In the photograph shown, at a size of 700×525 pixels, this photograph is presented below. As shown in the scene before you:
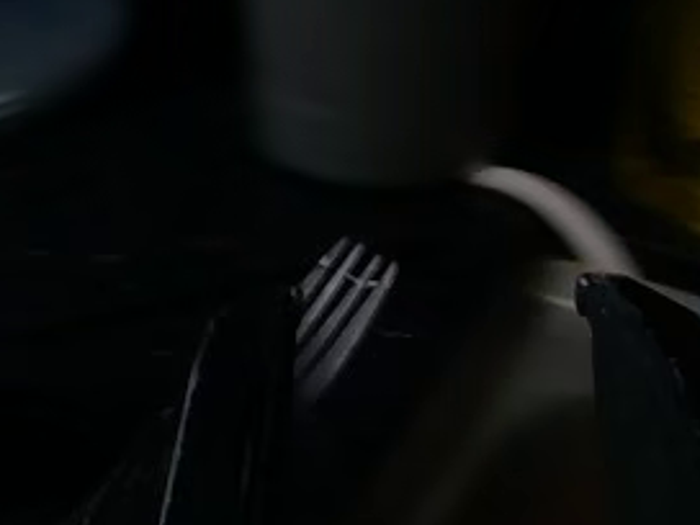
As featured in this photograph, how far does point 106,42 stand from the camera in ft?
1.53

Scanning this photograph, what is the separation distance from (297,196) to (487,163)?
7.7 cm

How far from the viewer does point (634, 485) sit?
3.56 inches

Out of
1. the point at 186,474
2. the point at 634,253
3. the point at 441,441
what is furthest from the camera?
the point at 634,253

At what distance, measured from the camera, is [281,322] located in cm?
9.9

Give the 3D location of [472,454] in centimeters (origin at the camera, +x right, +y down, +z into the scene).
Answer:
(4.0, 6.2, 34.1)

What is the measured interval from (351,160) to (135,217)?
0.278ft

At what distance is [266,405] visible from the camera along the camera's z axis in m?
0.09

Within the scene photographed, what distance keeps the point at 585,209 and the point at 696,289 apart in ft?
0.17

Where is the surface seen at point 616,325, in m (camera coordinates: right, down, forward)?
(0.026, 0.006, 0.099)

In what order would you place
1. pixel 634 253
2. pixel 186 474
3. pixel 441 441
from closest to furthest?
pixel 186 474
pixel 441 441
pixel 634 253

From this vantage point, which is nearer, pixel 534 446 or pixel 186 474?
pixel 186 474

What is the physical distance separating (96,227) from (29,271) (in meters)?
0.03

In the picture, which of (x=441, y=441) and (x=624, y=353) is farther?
(x=441, y=441)

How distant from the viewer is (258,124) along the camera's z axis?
1.376ft

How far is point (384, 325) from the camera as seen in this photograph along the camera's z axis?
1.119 ft

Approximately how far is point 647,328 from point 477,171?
316mm

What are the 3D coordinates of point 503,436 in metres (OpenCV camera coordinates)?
(0.052, 0.058, 0.352)

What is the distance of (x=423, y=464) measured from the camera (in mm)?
319

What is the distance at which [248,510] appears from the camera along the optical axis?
0.07 m

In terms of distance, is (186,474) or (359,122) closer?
(186,474)

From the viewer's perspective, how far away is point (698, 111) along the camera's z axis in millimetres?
383

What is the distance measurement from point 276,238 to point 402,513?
0.12m
